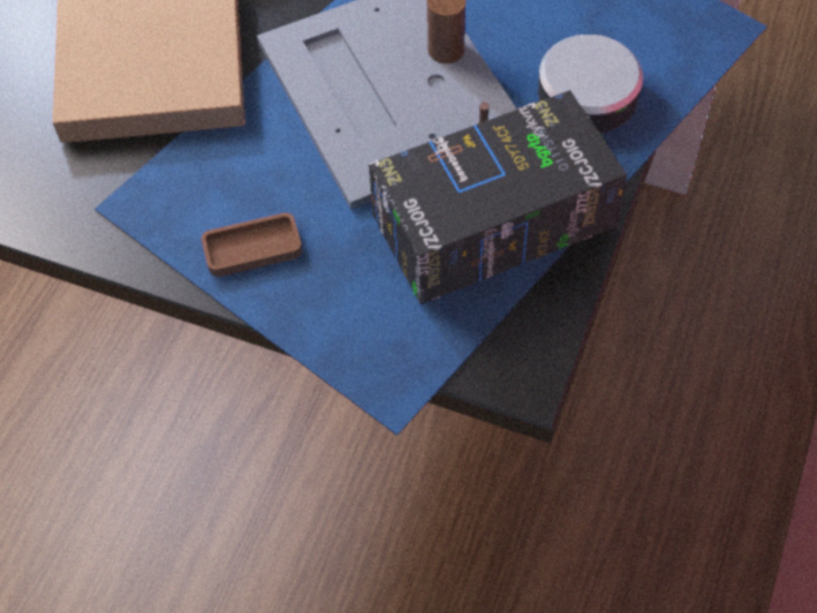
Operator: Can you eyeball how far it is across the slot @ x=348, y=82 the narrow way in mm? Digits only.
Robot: 34
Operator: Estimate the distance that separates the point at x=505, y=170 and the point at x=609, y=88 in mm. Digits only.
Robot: 144
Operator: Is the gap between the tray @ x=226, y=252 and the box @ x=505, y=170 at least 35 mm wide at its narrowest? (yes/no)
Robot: yes
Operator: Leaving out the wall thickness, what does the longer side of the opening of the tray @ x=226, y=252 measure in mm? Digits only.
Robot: 67
